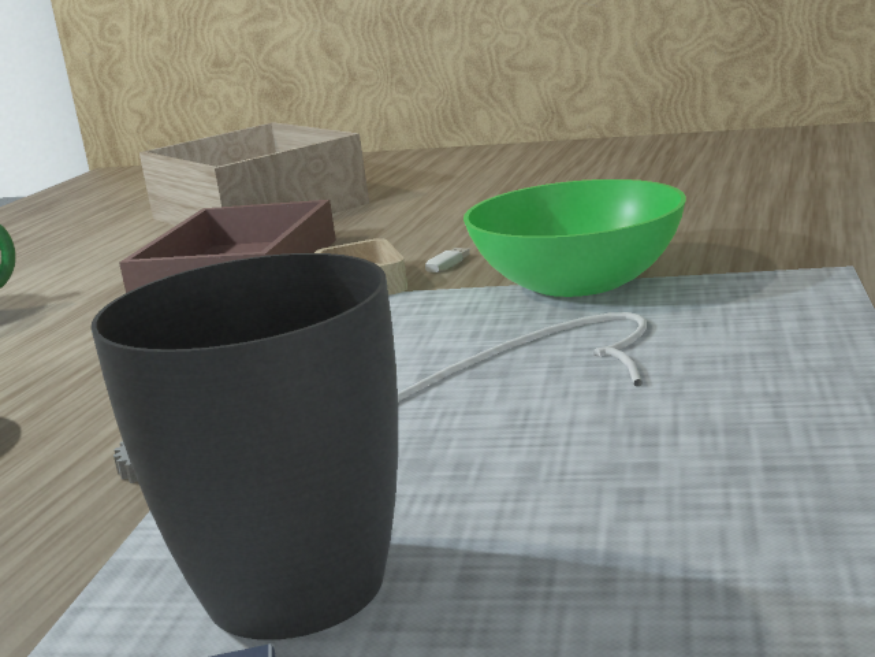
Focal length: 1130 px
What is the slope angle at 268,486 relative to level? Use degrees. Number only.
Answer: 84
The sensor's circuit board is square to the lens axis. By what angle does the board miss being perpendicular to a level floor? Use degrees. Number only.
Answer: 20
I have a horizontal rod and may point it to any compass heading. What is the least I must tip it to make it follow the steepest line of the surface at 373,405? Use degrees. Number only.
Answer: 85
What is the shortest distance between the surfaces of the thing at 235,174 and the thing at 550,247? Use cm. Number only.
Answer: 25.3
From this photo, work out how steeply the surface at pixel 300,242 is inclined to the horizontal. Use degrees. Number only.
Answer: 90
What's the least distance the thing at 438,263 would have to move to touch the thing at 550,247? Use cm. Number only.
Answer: 4.6
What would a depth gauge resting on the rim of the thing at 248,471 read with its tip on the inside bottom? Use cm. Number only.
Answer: 10.8
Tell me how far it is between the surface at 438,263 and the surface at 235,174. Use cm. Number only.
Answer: 23.2
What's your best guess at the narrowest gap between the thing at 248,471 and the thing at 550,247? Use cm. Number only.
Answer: 23.8
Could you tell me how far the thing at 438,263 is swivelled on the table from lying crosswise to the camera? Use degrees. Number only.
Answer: 57
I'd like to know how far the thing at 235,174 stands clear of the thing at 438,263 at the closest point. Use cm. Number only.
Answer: 20.3
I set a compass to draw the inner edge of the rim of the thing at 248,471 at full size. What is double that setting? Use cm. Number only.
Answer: 9.5
